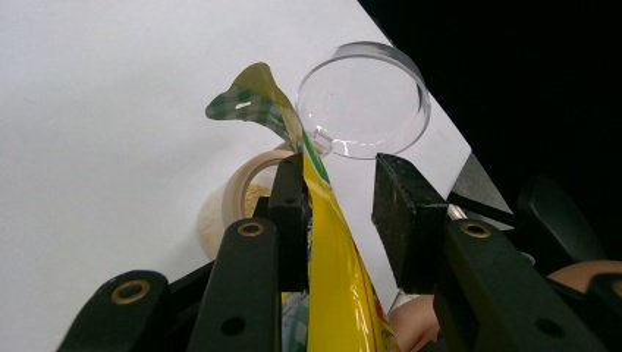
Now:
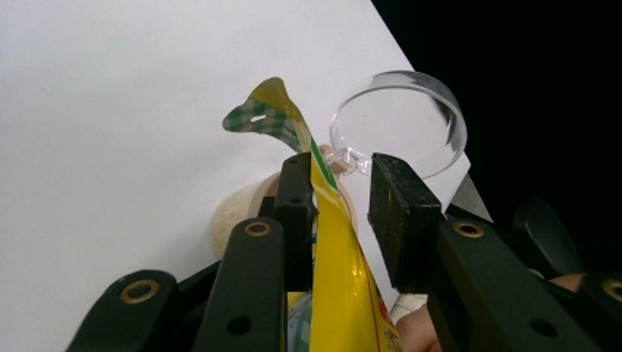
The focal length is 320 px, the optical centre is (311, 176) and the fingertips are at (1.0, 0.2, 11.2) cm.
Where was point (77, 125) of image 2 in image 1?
[60, 131]
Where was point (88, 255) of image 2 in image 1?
[76, 255]
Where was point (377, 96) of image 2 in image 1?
[342, 65]
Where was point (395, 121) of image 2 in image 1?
[364, 95]
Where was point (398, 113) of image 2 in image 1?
[365, 87]
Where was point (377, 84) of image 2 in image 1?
[342, 53]
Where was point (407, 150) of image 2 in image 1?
[377, 124]
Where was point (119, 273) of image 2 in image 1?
[108, 272]
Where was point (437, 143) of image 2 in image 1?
[407, 115]
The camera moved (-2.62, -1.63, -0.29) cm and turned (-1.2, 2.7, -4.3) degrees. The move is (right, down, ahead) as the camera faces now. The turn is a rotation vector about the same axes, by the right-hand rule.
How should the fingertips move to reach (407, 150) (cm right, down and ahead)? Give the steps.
Same point in image 1: (377, 124)
Lens distortion: small
With the camera's turn undone = (377, 124) rotated by (1.2, -2.7, 4.3) degrees = (366, 122)
Disparity in x = 366 - 407 = -41 px
Pixels from centre = 366 - 311 = 55 px
Depth = (focal length × move right - pixels from centre × move ahead) / disparity = (320 × (-2.62) - 55 × (-0.29)) / (-41) = (-838.4 - (-15.95)) / (-41) = -822.45 / (-41) = 20.1 cm
Right of the camera = (x - centre x) × depth / focal length = (407 - 311) × 20.1 / 320 = 6.0 cm
Down from the camera = (y - centre y) × depth / focal length = (150 - 176) × 20.1 / 320 = -1.6 cm
From the fingertips = (right, down, depth) - fingertips = (6.0, -1.6, 20.1) - (1.0, 0.2, 11.2) = (5.0, -1.8, 8.9) cm
Would closing now pinch that exact spot? no
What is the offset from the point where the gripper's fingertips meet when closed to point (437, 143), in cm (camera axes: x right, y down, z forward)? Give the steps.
Same point in image 1: (407, 115)
Lens distortion: small
With the camera's turn undone = (407, 115) rotated by (1.2, -2.7, 4.3) degrees = (396, 116)
Disparity in x = 396 - 437 = -41 px
Pixels from centre = 396 - 311 = 85 px
Depth = (focal length × move right - pixels from centre × move ahead) / disparity = (320 × (-2.62) - 85 × (-0.29)) / (-41) = (-838.4 - (-24.65)) / (-41) = -813.75 / (-41) = 19.8 cm
Right of the camera = (x - centre x) × depth / focal length = (437 - 311) × 19.8 / 320 = 7.8 cm
Down from the camera = (y - centre y) × depth / focal length = (143 - 176) × 19.8 / 320 = -2.0 cm
From the fingertips = (right, down, depth) - fingertips = (7.8, -2.0, 19.8) - (1.0, 0.2, 11.2) = (6.8, -2.2, 8.6) cm
Would closing now pinch that exact spot? no
